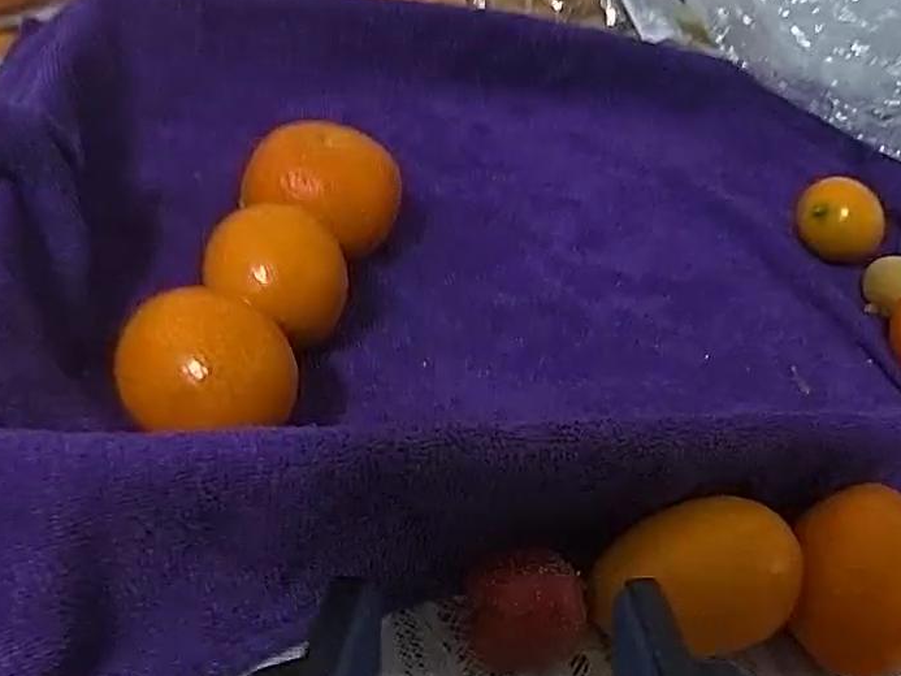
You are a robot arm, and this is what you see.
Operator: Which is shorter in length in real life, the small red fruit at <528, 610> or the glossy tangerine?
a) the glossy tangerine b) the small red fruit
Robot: b) the small red fruit
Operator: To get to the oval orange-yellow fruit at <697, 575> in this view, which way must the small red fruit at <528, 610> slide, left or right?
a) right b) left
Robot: a) right
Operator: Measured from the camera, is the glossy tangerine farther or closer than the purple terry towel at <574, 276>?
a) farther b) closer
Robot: b) closer
